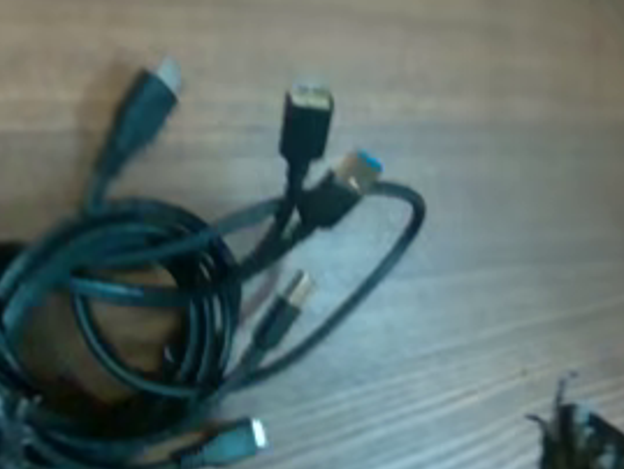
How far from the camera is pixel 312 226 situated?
263mm

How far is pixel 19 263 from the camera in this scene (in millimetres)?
238

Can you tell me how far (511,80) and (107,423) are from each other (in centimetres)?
30.5

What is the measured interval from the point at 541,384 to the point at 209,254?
256mm

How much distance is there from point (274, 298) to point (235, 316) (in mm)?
45

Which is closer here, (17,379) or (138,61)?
(17,379)

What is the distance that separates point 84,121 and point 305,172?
0.321 ft

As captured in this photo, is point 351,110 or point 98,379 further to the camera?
point 351,110

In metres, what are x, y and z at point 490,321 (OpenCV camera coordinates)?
(0.099, 0.048, 0.427)

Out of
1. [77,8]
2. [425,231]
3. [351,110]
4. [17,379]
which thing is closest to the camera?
[17,379]

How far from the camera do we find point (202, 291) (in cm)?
28.1

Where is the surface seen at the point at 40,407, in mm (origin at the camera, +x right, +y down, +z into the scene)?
(-88, 56, 247)

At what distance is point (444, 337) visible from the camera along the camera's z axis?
1.324 feet

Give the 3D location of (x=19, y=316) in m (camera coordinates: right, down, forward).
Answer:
(-0.091, 0.025, 0.234)

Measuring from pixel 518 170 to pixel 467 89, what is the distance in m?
0.061

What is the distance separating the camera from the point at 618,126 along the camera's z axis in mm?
517

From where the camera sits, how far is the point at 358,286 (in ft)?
1.210

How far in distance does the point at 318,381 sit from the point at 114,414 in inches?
4.10

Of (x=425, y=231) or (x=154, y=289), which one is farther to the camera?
(x=425, y=231)

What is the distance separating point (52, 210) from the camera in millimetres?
280

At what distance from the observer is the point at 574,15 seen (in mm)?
492

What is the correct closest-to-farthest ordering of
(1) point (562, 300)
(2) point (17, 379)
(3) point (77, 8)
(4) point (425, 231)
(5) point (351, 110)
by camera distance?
(2) point (17, 379), (3) point (77, 8), (5) point (351, 110), (4) point (425, 231), (1) point (562, 300)

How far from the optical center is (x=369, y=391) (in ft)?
1.219
